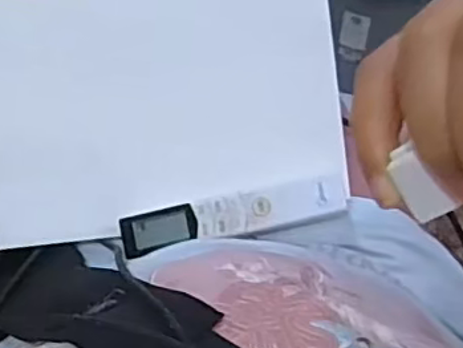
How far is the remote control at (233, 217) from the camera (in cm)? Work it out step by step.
Edges: (118, 239), (349, 193)
True span parallel to the image plane ~ 15.4 cm
Span in the image = sqrt((349 - 118)**2 + (239 - 193)**2) = 236 px
Focal length ~ 740 px
Depth = focal length * true span / span in the image = 740 * 15.4 / 236 = 48.3 cm
